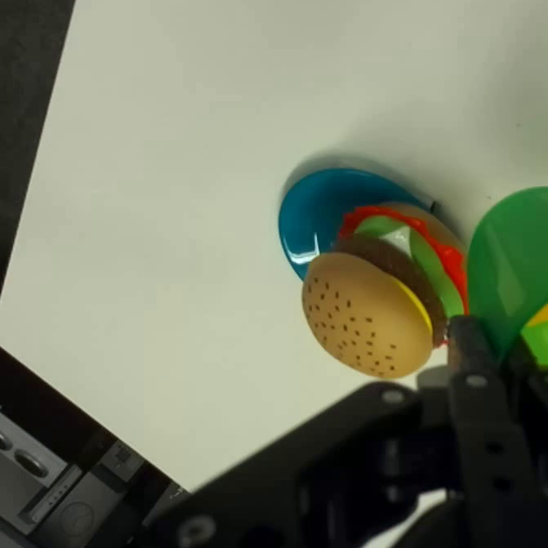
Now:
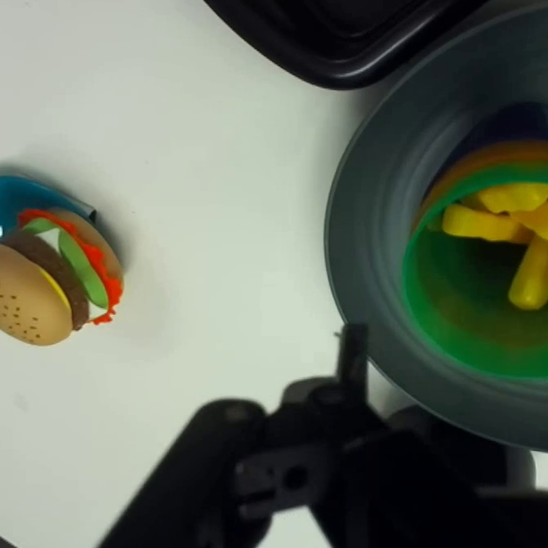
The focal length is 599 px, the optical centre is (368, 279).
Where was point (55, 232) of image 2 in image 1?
[405, 232]
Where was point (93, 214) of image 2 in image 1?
[433, 206]
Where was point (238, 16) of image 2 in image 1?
out of view
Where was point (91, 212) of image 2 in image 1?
[432, 204]
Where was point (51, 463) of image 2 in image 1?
hidden
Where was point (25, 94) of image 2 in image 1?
[360, 55]
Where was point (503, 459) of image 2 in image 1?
out of view
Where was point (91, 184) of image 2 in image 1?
[434, 167]
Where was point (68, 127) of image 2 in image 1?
[412, 92]
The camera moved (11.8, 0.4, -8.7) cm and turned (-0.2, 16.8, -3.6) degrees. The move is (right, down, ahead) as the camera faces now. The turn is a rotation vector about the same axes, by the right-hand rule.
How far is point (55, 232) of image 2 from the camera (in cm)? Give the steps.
In image 1: (405, 232)
Lens distortion: small
Corrected for the turn = (405, 232) rotated by (0.2, -16.8, 3.6) degrees = (230, 226)
Shift in x = 230 - 55 = 175 px
Pixels from centre = 230 - 368 = -138 px
Depth = (focal length * move right - pixels from centre * move ahead) / shift = (599 * 11.8 - (-138) * (-8.7)) / 175 = (7068.2 - 1200.6) / 175 = 5867.6 / 175 = 33.5 cm
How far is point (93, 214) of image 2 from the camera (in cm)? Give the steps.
In image 1: (433, 206)
Lens distortion: small
Corrected for the turn = (433, 206) rotated by (0.2, -16.8, 3.6) degrees = (261, 202)
Shift in x = 261 - 93 = 168 px
Pixels from centre = 261 - 368 = -107 px
Depth = (focal length * move right - pixels from centre * move ahead) / shift = (599 * 11.8 - (-107) * (-8.7)) / 168 = (7068.2 - 930.9) / 168 = 6137.3 / 168 = 36.5 cm
